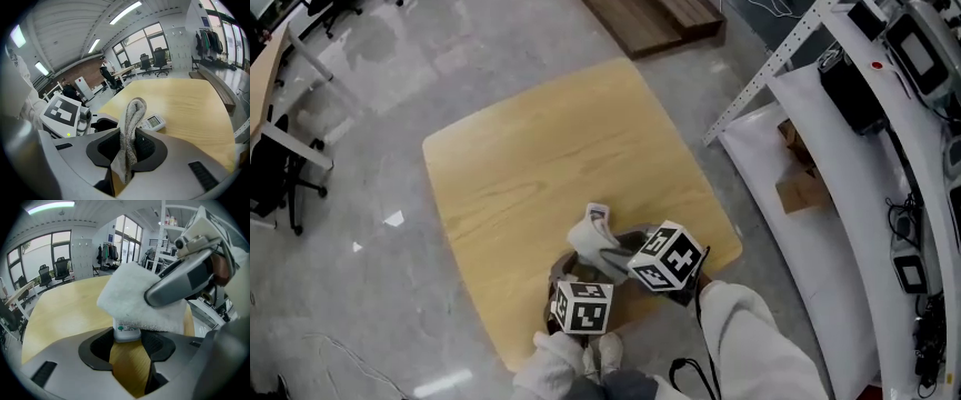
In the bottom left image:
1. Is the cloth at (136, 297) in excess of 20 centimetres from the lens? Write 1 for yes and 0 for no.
0
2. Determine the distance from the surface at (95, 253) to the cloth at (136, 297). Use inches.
approx 141.5 inches
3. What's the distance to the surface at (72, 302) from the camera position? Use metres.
I'd estimate 0.153 metres.
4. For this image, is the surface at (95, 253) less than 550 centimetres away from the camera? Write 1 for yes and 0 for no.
1
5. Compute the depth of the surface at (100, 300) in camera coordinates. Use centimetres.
I'd estimate 9.1 centimetres.
